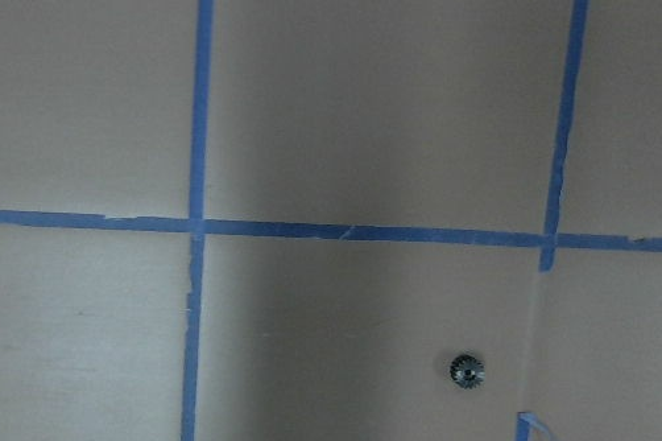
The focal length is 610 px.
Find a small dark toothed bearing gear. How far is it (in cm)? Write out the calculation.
Pixel: (466, 369)
Opposite edges: (455, 358), (480, 384)
Size in pixels = √((480 − 455)² + (384 − 358)²) = 36 px
Physical size ≈ 2.4 cm
Depth = focal length × physical size ÷ size in pixels = 610 × 2.4 ÷ 36 = 40.7 cm
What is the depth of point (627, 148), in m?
0.38
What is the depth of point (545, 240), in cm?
38.7
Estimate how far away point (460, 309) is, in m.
0.40
